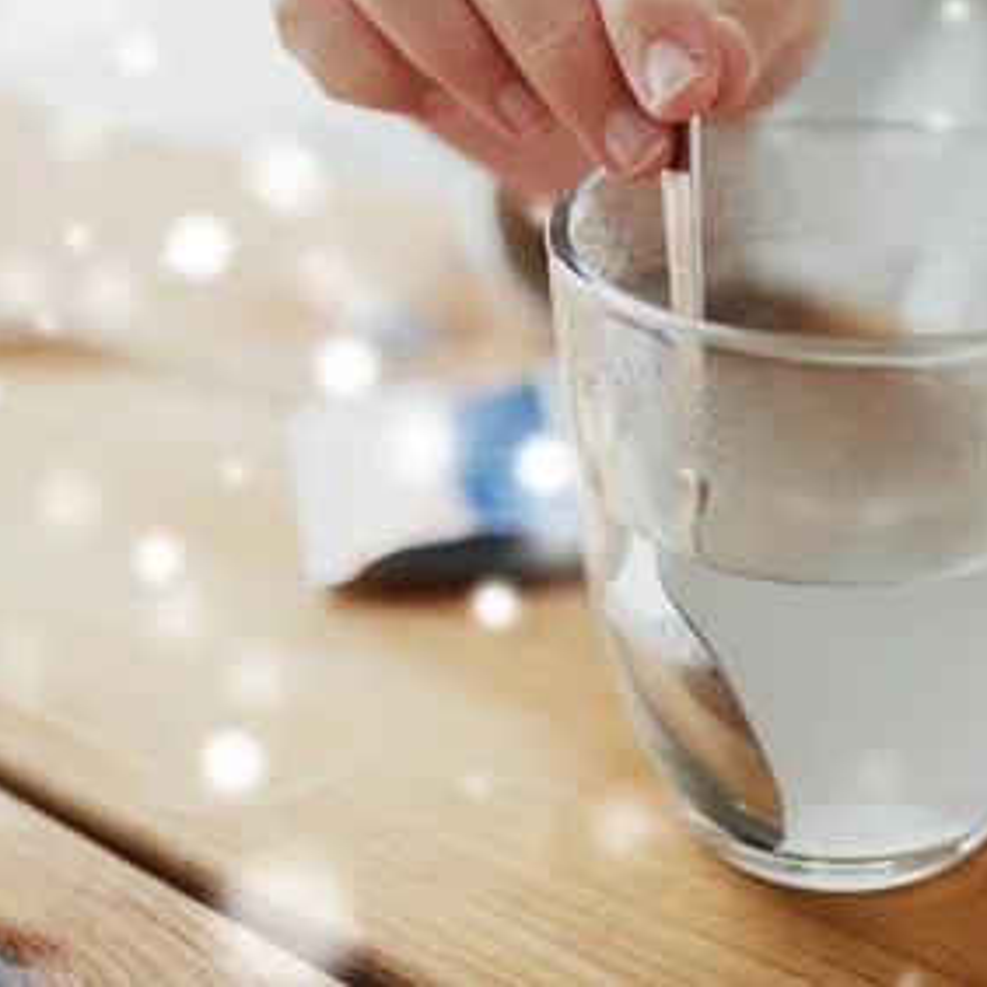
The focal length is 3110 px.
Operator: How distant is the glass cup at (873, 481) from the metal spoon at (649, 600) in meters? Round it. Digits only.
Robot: 0.04
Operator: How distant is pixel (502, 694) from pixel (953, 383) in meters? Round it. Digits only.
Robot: 0.12
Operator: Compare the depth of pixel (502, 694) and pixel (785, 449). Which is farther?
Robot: pixel (502, 694)
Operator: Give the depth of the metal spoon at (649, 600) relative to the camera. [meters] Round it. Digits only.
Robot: 0.44
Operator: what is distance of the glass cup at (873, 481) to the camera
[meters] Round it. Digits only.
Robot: 0.42
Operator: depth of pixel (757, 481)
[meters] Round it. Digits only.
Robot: 0.42
